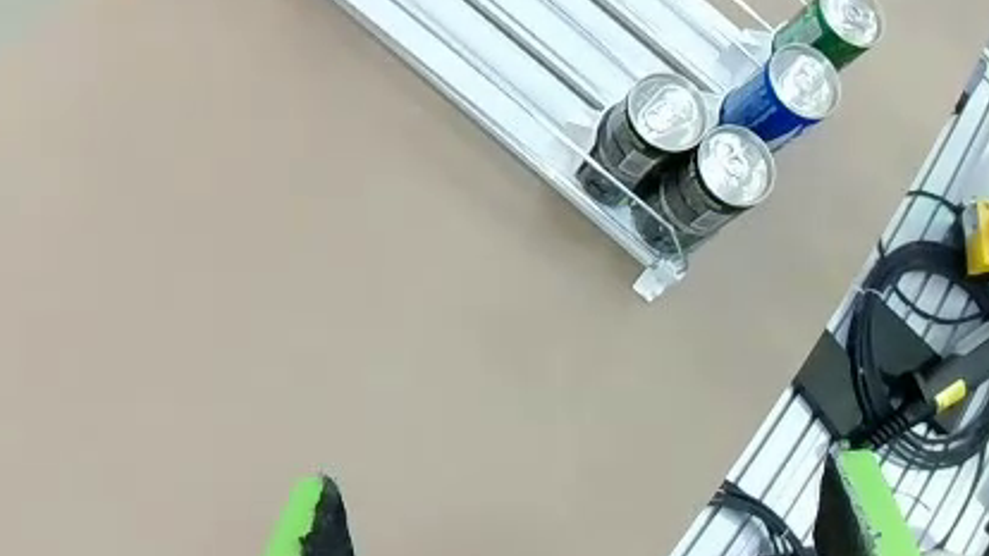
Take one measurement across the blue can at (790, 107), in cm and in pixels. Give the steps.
Actual size ≈ 4.6 cm
Edge pixels: (758, 73), (809, 127)
Apparent size = √((809 − 758)² + (127 − 73)²) = 74 px
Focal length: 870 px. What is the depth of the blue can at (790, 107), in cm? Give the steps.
Distance from the camera = focal length × actual size ÷ apparent size = 870 × 4.6 ÷ 74 = 54.1 cm
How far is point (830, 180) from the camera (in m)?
0.67
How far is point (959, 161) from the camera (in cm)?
90.4
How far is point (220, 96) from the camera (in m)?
0.57
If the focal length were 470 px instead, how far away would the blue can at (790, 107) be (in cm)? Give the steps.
Distance from the camera = focal length × actual size ÷ apparent size = 470 × 4.6 ÷ 74 = 29.2 cm
